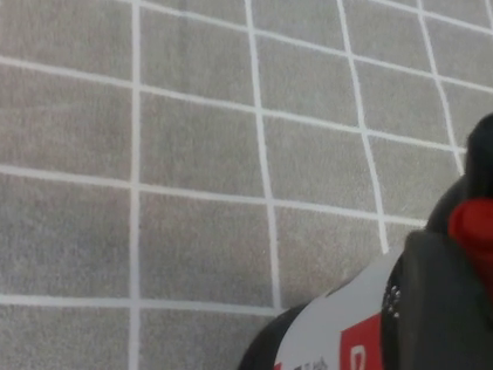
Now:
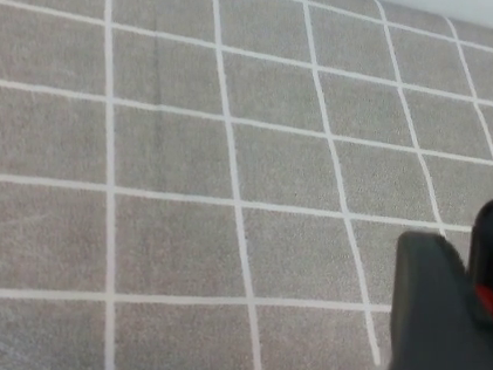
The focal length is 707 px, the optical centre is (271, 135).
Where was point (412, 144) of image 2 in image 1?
[431, 70]
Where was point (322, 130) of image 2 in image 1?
[343, 49]
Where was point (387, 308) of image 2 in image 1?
[399, 222]
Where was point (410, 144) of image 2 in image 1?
[428, 70]
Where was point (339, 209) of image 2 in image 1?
[356, 124]
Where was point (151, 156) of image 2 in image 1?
[176, 59]
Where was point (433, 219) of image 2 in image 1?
[448, 142]
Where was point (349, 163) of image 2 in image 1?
[368, 83]
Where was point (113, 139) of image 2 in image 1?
[138, 40]
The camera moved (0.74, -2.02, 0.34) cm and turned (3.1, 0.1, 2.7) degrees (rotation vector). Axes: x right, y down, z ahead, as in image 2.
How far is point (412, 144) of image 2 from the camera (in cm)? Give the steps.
Same point in image 1: (431, 70)
Lens distortion: small
Corrected for the turn = (431, 70) rotated by (-3.1, -0.1, -2.7) degrees = (427, 101)
Shift in y = 101 − 144 = -43 px
Pixels from centre = 101 − 135 = -34 px
Depth = (focal length × move down − pixels from centre × move ahead) / shift = (707 × (-2.02) − (-34) × 0.34) / (-43) = (-1428.14 − (-11.56)) / (-43) = -1416.58 / (-43) = 32.9 cm
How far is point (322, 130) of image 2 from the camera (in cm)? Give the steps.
Same point in image 1: (343, 49)
Lens distortion: small
Corrected for the turn = (343, 49) rotated by (-3.1, -0.1, -2.7) degrees = (338, 84)
Shift in y = 84 − 130 = -46 px
Pixels from centre = 84 − 135 = -51 px
Depth = (focal length × move down − pixels from centre × move ahead) / shift = (707 × (-2.02) − (-51) × 0.34) / (-46) = (-1428.14 − (-17.34)) / (-46) = -1410.8 / (-46) = 30.7 cm
